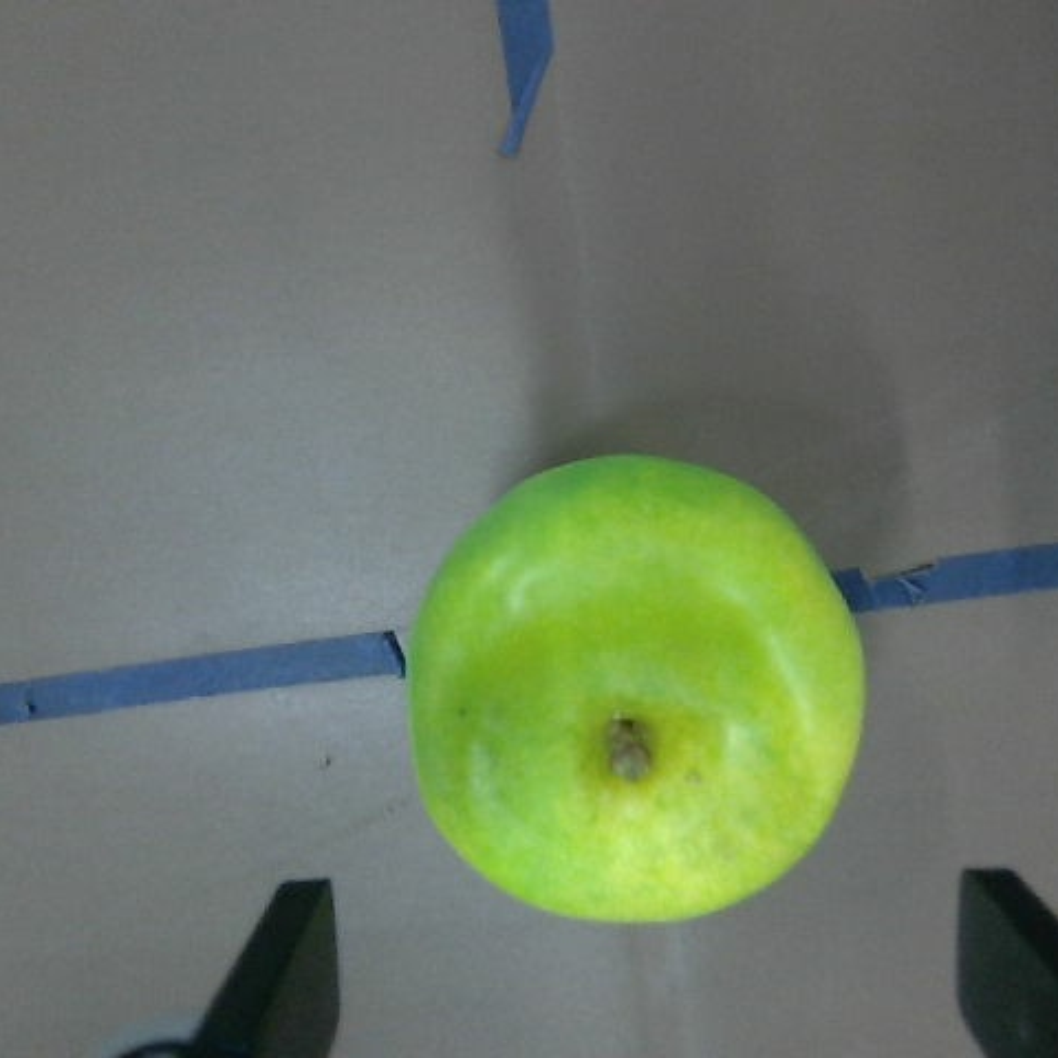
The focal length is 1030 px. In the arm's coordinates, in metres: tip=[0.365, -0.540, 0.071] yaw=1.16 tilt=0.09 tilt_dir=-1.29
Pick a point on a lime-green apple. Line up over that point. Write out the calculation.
Lime-green apple: pixel (635, 660)
Going straight down, the gripper lands at: (639, 885)
Error right in the image ~ 0.000 m
Error up in the image ~ 0.037 m
Image right, in the arm's axes = (cos(yaw), sin(yaw)) = (cos(1.16), sin(1.16)) = (0.399, 0.917)
Image up, in the arm's axes = (-sin(yaw), cos(yaw)) = (-0.917, 0.399)
Move = error right * image right + error up * image up = 0.000 * (0.399, 0.917) + 0.037 * (-0.917, 0.399) = (-0.034, 0.015) m
New position = tip + move = (0.365, -0.540) + (-0.034, 0.015) = (0.331, -0.525) m
Distance to move = sqrt((-0.034)**2 + 0.015**2) = 0.037 m
Lined up before the move (within 0.02 m)? 0.037 >= 0.02, so no
